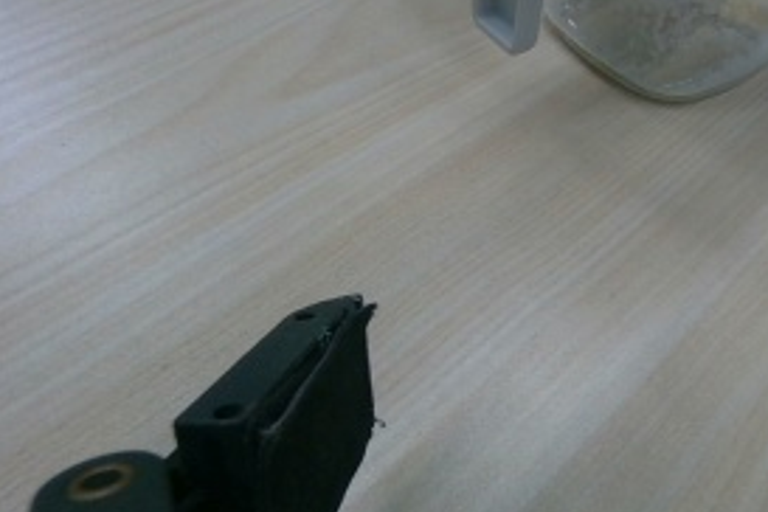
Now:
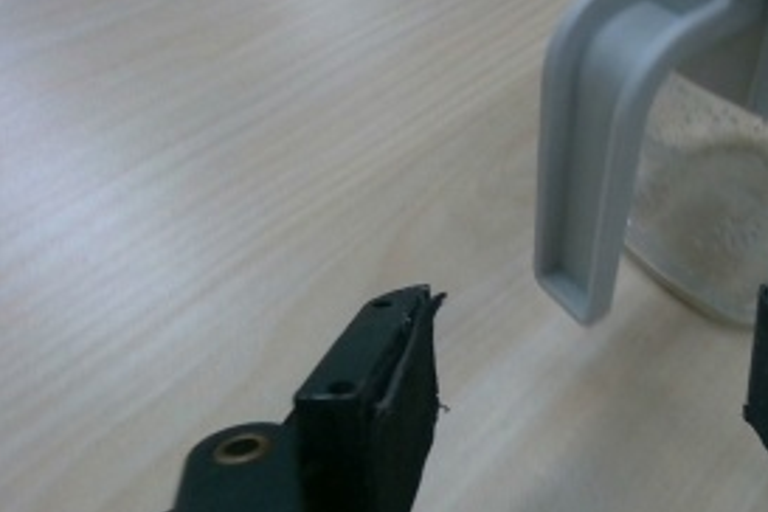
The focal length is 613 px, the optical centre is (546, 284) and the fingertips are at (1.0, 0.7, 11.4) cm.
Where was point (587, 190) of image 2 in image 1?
out of view
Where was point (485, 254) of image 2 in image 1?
[432, 29]
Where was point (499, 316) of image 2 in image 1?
[439, 75]
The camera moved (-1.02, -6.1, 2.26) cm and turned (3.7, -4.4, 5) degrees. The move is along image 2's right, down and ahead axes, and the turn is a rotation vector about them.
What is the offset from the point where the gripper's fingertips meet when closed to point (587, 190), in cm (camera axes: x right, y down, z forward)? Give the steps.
In image 1: out of view, so can't triangulate
Depth by eye ≈ 13.1 cm
Right of the camera = (x - centre x) × depth / focal length = (587 - 546) × 13.1 / 613 = 0.9 cm
Down from the camera = (y - centre y) × depth / focal length = (190 - 284) × 13.1 / 613 = -2.0 cm
From the fingertips = (right, down, depth) - fingertips = (0.9, -2.0, 13.1) - (1.0, 0.7, 11.4) = (-0.1, -2.7, 1.7) cm
Between the fingers? no
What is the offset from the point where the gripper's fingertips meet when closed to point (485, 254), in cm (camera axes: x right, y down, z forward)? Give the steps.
In image 1: (432, 29)
Lens distortion: small
Corrected for the turn = (432, 29) rotated by (-3.7, 4.4, -5) degrees = (463, 85)
Shift in y = 85 - 254 = -169 px
Pixels from centre = 85 - 284 = -199 px
Depth = (focal length × move down - pixels from centre × move ahead) / shift = (613 × (-6.1) - (-199) × 2.26) / (-169) = (-3739.3 - (-449.74)) / (-169) = -3289.56 / (-169) = 19.5 cm
Right of the camera = (x - centre x) × depth / focal length = (485 - 546) × 19.5 / 613 = -1.9 cm
Down from the camera = (y - centre y) × depth / focal length = (254 - 284) × 19.5 / 613 = -1.0 cm
From the fingertips = (right, down, depth) - fingertips = (-1.9, -1.0, 19.5) - (1.0, 0.7, 11.4) = (-2.9, -1.7, 8.1) cm
Between the fingers? no
